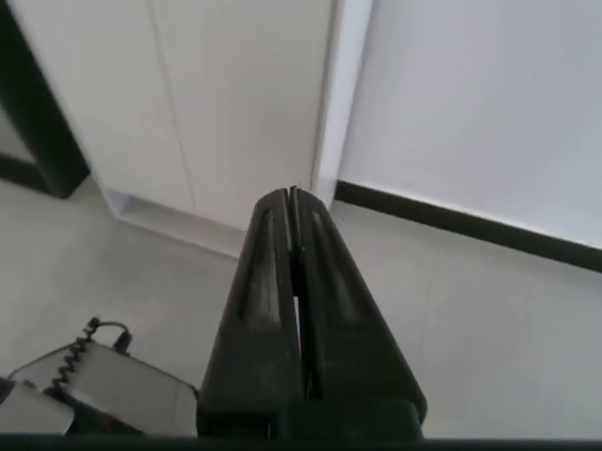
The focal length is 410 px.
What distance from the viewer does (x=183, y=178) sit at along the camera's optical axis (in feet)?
3.202

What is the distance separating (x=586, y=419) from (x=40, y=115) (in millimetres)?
1564

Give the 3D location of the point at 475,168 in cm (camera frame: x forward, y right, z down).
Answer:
(113.8, 46.1, -15.2)

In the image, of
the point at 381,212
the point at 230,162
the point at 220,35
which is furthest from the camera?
the point at 381,212

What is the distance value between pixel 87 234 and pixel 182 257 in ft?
0.972

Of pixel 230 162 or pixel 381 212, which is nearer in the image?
pixel 230 162

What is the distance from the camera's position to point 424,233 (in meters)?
1.197

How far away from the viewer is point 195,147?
86.4cm

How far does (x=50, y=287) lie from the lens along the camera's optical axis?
1.026 metres

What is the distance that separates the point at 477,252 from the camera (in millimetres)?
1175

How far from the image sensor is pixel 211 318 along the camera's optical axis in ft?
3.271

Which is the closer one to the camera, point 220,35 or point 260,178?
point 220,35

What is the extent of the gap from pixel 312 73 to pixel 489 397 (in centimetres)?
83.6

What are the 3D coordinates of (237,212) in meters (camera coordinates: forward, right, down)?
(1.001, -0.158, -0.033)

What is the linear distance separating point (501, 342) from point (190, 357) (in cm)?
75.9

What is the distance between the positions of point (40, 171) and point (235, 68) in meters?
0.859

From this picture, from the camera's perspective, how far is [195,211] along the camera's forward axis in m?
1.088

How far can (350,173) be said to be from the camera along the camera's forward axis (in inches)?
50.08

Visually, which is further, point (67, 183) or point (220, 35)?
point (67, 183)

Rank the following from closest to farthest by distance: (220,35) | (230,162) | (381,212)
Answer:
(220,35) → (230,162) → (381,212)

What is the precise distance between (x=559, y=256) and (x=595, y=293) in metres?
0.130

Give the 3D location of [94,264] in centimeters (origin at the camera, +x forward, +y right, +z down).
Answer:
(107.1, -56.5, 10.8)

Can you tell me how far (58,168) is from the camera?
47.61 inches
